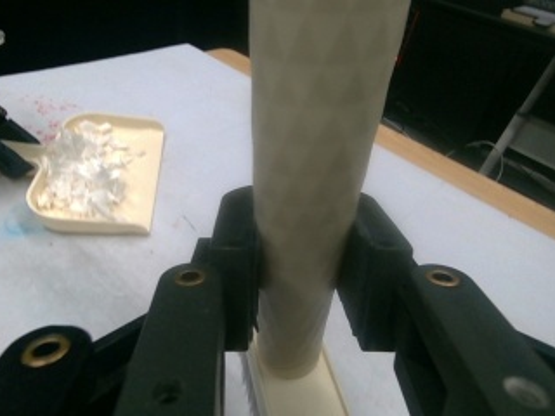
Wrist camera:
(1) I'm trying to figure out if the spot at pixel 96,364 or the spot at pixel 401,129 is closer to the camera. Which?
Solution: spot at pixel 96,364
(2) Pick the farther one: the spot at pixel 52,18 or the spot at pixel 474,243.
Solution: spot at pixel 52,18
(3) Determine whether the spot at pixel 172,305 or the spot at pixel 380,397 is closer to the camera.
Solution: spot at pixel 172,305
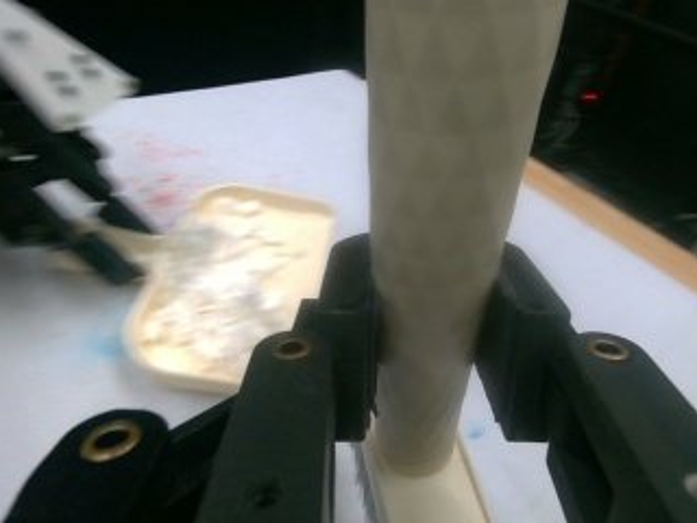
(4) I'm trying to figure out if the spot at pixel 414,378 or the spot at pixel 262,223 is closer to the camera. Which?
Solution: spot at pixel 414,378
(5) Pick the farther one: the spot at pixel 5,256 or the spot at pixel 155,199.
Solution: spot at pixel 155,199
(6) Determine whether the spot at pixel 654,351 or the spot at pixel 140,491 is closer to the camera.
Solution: spot at pixel 140,491
